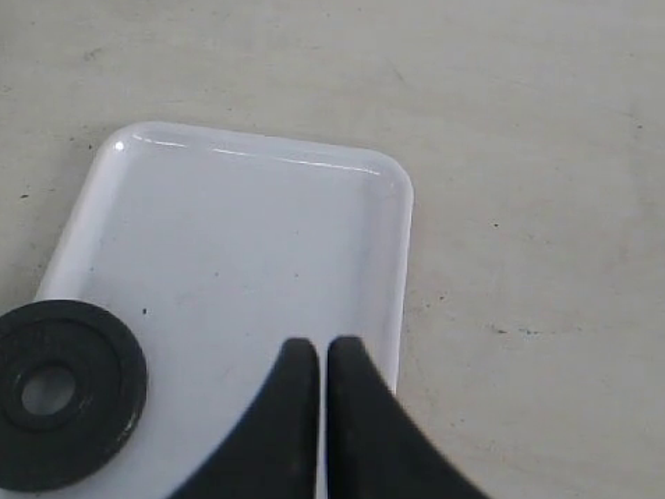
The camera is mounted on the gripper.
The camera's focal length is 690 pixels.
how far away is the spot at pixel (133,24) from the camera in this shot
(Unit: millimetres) 488 millimetres
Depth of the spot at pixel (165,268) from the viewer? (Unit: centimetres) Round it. 40 centimetres
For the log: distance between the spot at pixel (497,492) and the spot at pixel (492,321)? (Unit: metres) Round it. 0.09 metres
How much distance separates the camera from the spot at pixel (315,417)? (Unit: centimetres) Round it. 9 centimetres
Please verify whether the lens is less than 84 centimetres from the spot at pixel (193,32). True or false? true
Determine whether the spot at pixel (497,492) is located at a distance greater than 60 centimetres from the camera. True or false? false
